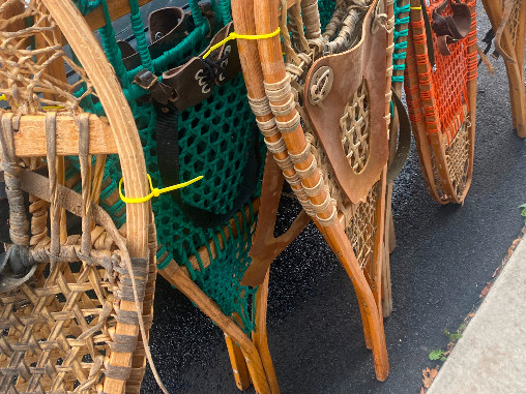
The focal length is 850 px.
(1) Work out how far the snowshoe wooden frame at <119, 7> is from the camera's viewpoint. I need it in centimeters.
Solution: Around 122.4 centimeters.
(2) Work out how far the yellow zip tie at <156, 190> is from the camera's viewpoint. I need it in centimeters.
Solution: Around 107.9 centimeters.
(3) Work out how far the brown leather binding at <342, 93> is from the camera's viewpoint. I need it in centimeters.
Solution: Around 134.4 centimeters.
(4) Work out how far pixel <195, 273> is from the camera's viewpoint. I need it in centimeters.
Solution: Around 138.3 centimeters.
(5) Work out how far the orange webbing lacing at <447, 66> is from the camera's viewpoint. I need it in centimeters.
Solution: Around 190.1 centimeters.
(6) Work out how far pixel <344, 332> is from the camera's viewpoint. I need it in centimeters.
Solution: Around 178.6 centimeters.
